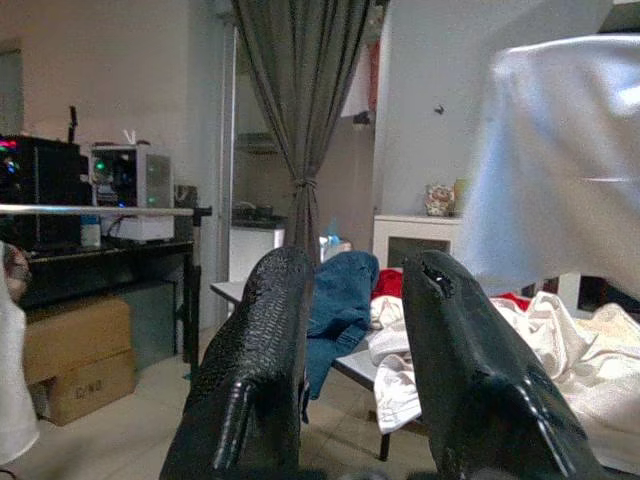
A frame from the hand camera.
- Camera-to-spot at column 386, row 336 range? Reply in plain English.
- Roughly 24.4 inches.
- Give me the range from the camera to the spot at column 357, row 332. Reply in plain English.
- The spot at column 357, row 332 sits about 26.9 inches away.
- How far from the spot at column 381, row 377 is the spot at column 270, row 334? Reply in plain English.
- About 21.0 inches, straight-line.
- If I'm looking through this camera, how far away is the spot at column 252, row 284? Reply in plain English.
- It's about 3.1 inches away.
